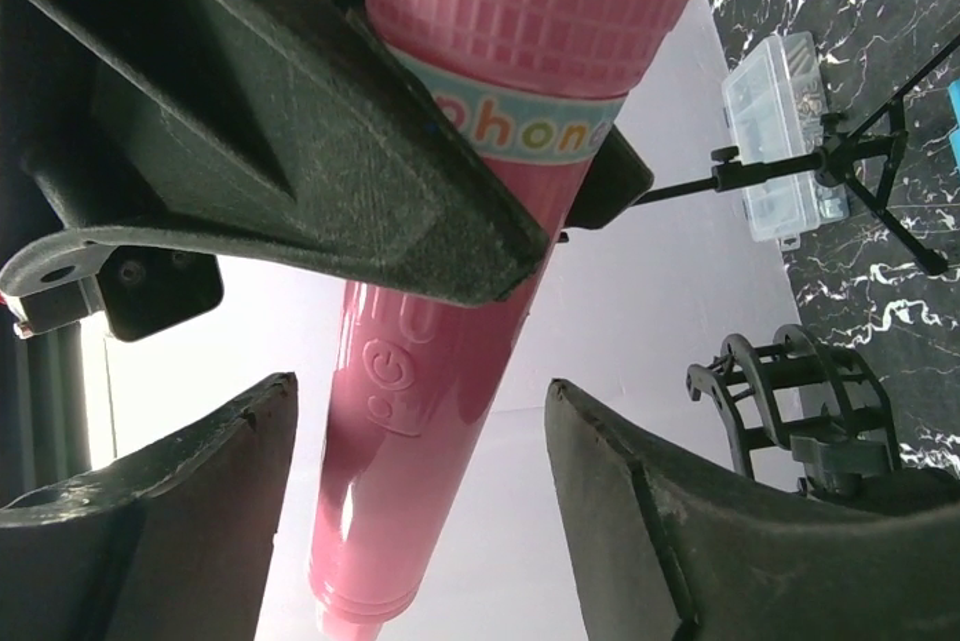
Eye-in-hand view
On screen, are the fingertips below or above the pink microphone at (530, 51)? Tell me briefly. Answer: In the picture, the fingertips are below the pink microphone at (530, 51).
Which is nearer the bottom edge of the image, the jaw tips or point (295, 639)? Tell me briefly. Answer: Point (295, 639) is closer to the bottom edge than the jaw tips.
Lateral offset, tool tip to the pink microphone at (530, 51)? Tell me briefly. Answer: 14mm right.
